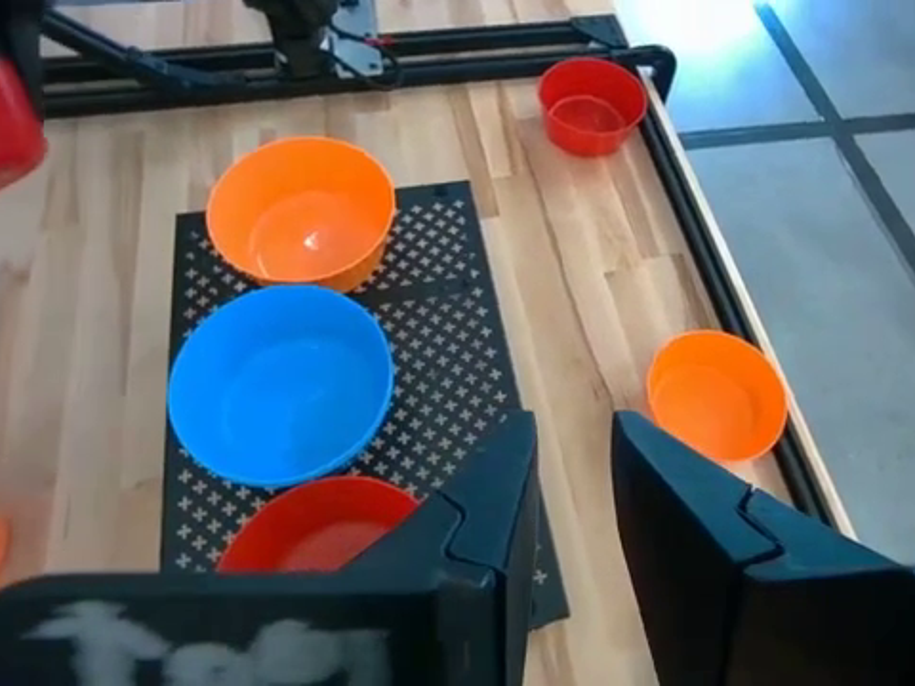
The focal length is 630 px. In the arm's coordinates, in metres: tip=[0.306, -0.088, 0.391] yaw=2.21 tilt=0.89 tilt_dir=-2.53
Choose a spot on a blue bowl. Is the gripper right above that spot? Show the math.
Blue bowl: pixel (284, 372)
Going straight down, the gripper lands at: (519, 643)
Gap right in the picture ~ -0.152 m
Gap up in the picture ~ 0.136 m
Picture right, in the arm's axes = (cos(yaw), sin(yaw)) = (cos(2.21), sin(2.21)) = (-0.597, 0.803)
Picture up, in the arm's axes = (-sin(yaw), cos(yaw)) = (-0.803, -0.597)
Move = gap right * picture right + gap up * picture up = -0.152 * (-0.597, 0.803) + 0.136 * (-0.803, -0.597) = (-0.018, -0.203) m
New position = tip + move = (0.306, -0.088) + (-0.018, -0.203) = (0.288, -0.291) m
Distance to move = sqrt((-0.018)**2 + (-0.203)**2) = 0.204 m
Lined up (within 0.02 m)? 0.204 >= 0.02, so no
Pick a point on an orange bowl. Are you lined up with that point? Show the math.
Orange bowl: pixel (300, 208)
Going straight down, the gripper lands at: (519, 643)
Gap right in the picture ~ -0.165 m
Gap up in the picture ~ 0.264 m
Picture right, in the arm's axes = (cos(yaw), sin(yaw)) = (cos(2.21), sin(2.21)) = (-0.597, 0.803)
Picture up, in the arm's axes = (-sin(yaw), cos(yaw)) = (-0.803, -0.597)
Move = gap right * picture right + gap up * picture up = -0.165 * (-0.597, 0.803) + 0.264 * (-0.803, -0.597) = (-0.113, -0.290) m
New position = tip + move = (0.306, -0.088) + (-0.113, -0.290) = (0.193, -0.378) m
Distance to move = sqrt((-0.113)**2 + (-0.290)**2) = 0.311 m
Lined up (within 0.02 m)? 0.311 >= 0.02, so no
